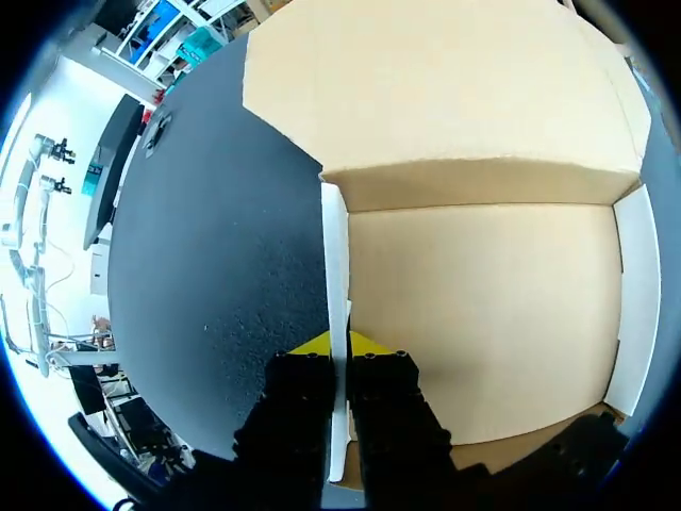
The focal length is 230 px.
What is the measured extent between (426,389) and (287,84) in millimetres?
161

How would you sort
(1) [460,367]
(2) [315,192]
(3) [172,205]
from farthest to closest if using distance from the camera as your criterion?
(3) [172,205] → (2) [315,192] → (1) [460,367]

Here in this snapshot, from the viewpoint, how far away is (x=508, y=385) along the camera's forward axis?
0.265 ft

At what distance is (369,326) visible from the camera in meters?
0.104

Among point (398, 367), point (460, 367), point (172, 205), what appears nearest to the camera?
point (398, 367)

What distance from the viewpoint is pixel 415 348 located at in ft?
0.320

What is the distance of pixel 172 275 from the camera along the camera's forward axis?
0.551 feet

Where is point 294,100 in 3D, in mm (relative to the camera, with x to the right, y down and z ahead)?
(-21, -64, 79)

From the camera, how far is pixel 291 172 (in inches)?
5.30

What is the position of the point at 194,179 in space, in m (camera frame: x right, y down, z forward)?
(-0.144, -0.069, 0.177)

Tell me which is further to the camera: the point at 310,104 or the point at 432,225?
the point at 432,225

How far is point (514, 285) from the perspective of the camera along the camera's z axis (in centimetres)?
8.9

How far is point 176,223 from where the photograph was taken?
17.8cm

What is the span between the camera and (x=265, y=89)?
0.269 feet

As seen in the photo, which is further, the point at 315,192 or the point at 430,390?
the point at 315,192

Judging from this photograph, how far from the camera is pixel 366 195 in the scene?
0.318 ft

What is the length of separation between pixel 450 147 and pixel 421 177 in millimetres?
17

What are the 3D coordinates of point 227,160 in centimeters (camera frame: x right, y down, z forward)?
(-9.7, -7.6, 16.2)

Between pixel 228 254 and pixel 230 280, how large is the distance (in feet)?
0.059

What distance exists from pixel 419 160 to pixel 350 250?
0.055 metres

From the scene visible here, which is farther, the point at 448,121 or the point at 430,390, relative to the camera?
the point at 430,390

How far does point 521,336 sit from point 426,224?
8.0cm
